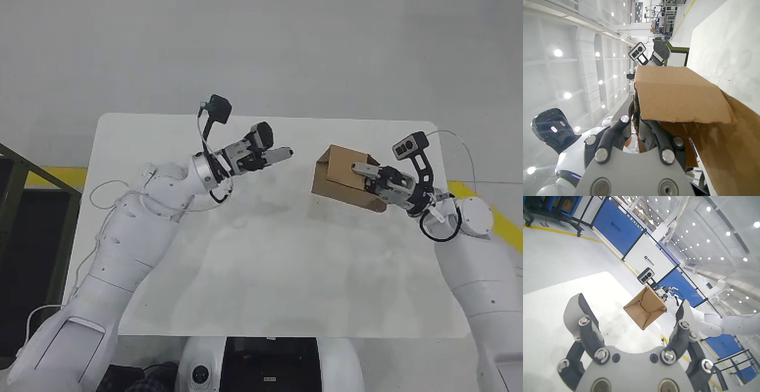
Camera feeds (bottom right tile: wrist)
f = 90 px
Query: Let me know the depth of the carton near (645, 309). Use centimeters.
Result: 23.7 cm, roughly.
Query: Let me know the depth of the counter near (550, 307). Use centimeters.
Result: 25.3 cm, roughly.
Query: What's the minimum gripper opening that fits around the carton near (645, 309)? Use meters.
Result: 0.087 m wide.
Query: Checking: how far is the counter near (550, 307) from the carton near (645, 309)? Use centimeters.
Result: 28.1 cm
